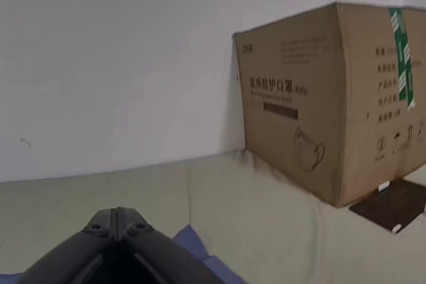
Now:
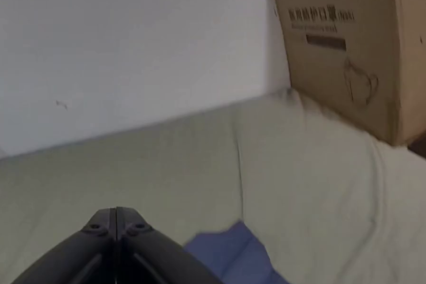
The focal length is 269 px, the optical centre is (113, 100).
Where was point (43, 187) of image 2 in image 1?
[3, 219]
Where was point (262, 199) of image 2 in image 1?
[209, 248]
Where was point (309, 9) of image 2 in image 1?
[269, 79]
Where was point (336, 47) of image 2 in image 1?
[289, 116]
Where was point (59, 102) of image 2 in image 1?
[24, 139]
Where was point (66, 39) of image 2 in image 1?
[40, 80]
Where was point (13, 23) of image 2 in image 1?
out of view
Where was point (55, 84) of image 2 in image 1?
[23, 121]
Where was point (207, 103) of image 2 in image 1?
[164, 156]
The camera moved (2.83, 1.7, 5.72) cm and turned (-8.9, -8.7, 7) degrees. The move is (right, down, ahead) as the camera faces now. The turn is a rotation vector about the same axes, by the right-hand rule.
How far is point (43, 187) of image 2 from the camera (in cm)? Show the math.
Same point in image 1: (3, 219)
Lens distortion: too large to triangulate
Depth by eye ≈ 77.8 cm
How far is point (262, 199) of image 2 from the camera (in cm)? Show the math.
Same point in image 1: (209, 248)
Lens distortion: too large to triangulate
Depth by eye ≈ 43.5 cm
